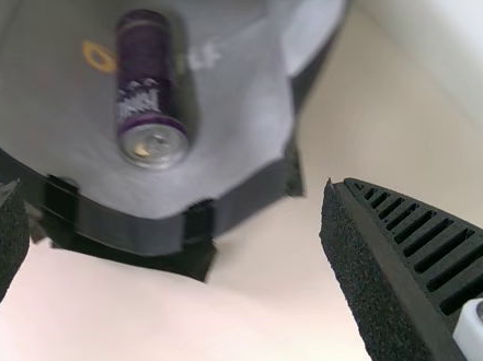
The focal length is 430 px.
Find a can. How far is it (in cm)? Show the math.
Location: (148, 90)
Edges: (116, 95), (173, 85)
Apparent span = √((173 - 116)² + (95 - 85)²) = 58 px
True span ≈ 4.7 cm
Depth = focal length × true span / apparent span = 430 × 4.7 / 58 = 34.8 cm
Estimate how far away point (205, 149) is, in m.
0.35
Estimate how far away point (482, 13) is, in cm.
37.3
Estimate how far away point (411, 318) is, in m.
0.07
